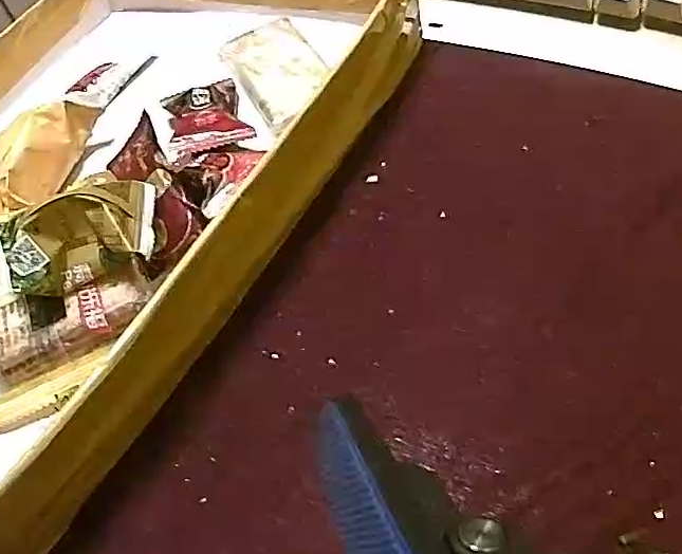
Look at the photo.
Depth reading at the surface at (59, 248)? (in centimetres) Return JSON.
=> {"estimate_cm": 21.5}
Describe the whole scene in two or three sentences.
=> A shallow box with a white inside sits at the left, holding a mix of wrapped snacks and packets. Beside it is a dark maroon surface scattered with small pale crumbs. Part of a robot gripper reaches in from the bottom edge.
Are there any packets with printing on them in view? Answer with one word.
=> Yes
Is the spot located at (638, 327) in front of the tray located at (56, 485), as seen from the camera? Return JSON.
=> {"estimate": false}
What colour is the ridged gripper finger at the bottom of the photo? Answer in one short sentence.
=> The ridged gripper finger is blue.
